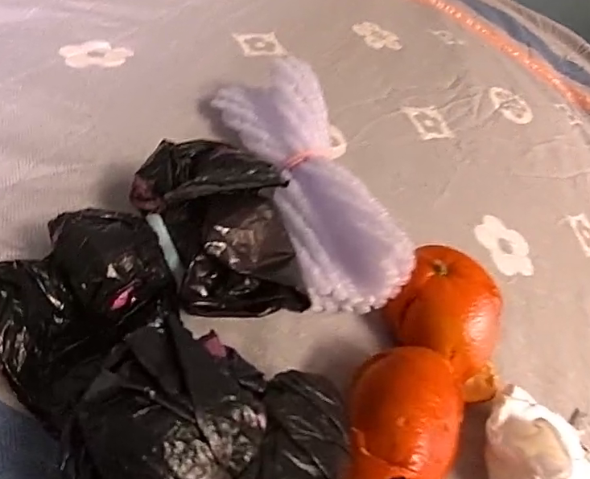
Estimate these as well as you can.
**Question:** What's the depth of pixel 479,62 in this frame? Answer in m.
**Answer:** 0.470 meters

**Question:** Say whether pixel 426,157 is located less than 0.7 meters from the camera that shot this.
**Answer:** Yes

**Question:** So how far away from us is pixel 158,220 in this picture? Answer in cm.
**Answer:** 17.4 centimeters

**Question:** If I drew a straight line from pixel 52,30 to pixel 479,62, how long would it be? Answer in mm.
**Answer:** 395 millimeters

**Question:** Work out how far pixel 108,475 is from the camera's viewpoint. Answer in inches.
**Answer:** 3.8 inches

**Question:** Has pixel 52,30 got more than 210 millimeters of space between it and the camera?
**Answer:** Yes

